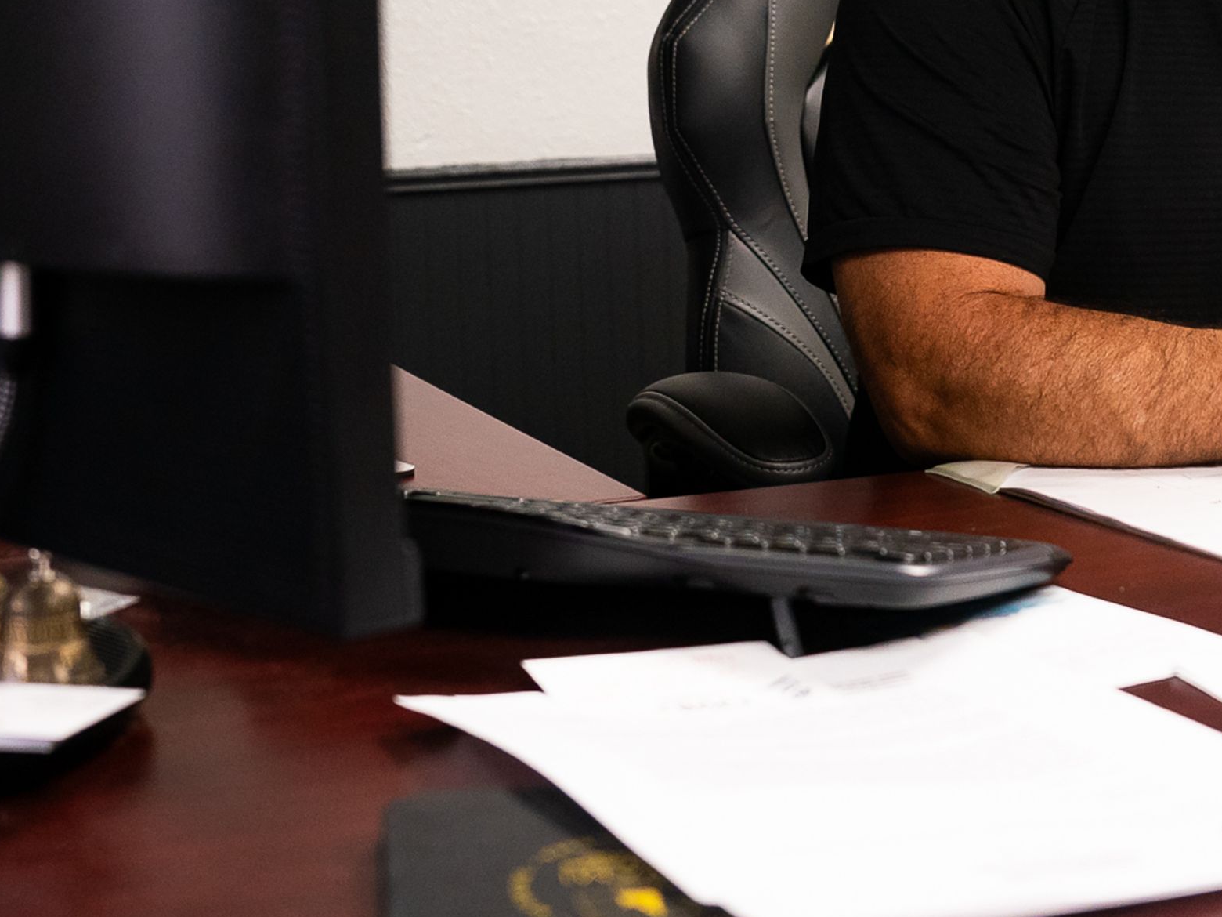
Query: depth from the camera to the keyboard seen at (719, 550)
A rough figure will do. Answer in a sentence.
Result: The keyboard seen at (719, 550) is at a depth of 84 cm.
